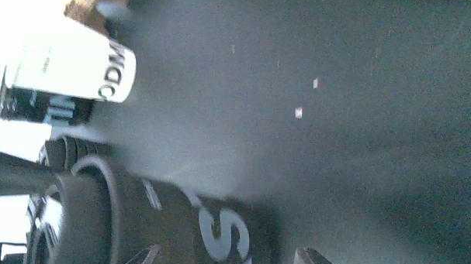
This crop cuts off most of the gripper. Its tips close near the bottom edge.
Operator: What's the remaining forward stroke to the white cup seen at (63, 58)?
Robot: Approx. 8.8 inches.
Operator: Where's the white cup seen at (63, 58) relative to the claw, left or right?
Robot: Left.
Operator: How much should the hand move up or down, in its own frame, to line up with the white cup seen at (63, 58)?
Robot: Up 1.3 inches.
